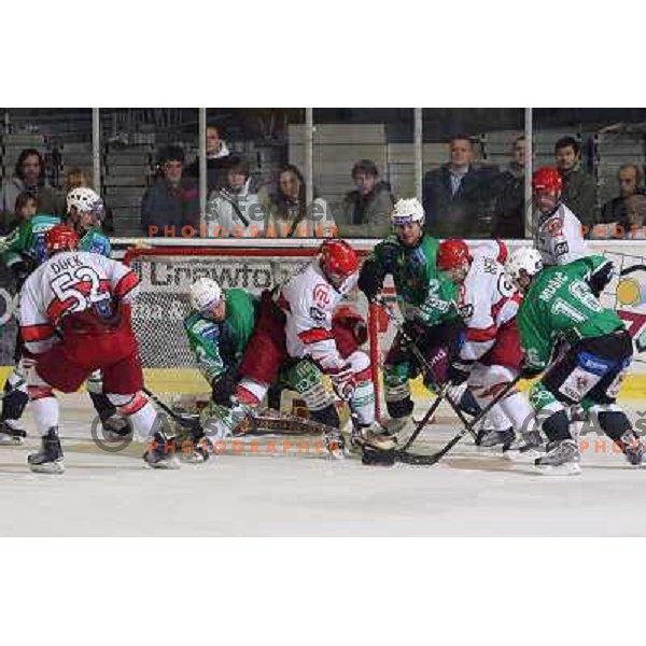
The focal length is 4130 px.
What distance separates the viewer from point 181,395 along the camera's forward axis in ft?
58.0

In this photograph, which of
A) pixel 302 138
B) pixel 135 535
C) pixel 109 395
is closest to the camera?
pixel 135 535

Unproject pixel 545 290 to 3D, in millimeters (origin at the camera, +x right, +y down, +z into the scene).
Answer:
(764, -113, 14197)

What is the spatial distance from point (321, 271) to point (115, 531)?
2807mm

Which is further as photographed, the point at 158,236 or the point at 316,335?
the point at 158,236

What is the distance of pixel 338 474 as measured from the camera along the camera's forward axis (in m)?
14.8

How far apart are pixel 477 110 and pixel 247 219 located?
1.18 metres

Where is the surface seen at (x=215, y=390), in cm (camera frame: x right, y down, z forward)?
(-40, 25, 1531)

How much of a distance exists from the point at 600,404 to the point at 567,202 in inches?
176

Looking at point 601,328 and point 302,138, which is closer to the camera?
point 601,328

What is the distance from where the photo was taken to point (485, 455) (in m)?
15.6

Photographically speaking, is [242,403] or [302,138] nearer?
[242,403]

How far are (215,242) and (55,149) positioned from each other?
37.0 inches

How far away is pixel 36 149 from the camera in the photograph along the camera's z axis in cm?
1934

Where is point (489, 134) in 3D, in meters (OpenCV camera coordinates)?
(0.77, -0.88, 19.15)

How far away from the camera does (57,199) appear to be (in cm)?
1934

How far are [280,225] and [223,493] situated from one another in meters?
5.26

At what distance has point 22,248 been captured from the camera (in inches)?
637

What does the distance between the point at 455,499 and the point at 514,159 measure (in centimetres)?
562

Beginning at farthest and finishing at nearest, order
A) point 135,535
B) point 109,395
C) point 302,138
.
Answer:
point 302,138 > point 109,395 > point 135,535

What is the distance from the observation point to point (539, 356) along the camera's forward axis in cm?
1438

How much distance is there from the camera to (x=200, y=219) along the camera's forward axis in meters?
19.2

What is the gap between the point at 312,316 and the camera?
15.0 m
